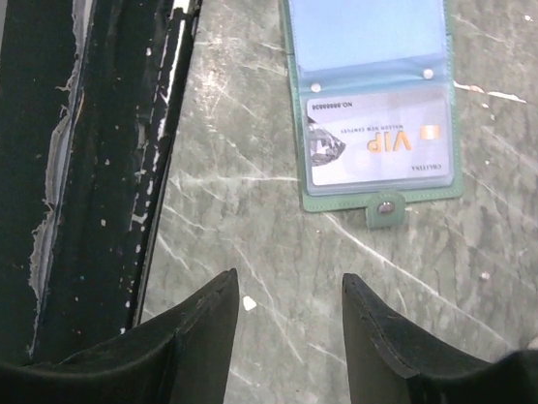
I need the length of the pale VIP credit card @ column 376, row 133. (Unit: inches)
about 3.5 inches
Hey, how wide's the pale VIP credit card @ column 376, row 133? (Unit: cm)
about 5.4 centimeters
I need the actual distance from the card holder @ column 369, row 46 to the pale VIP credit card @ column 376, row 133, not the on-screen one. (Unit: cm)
about 5.3 centimeters
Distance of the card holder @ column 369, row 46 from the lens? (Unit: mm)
about 259 millimeters
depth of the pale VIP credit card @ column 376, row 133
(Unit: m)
about 0.263 meters
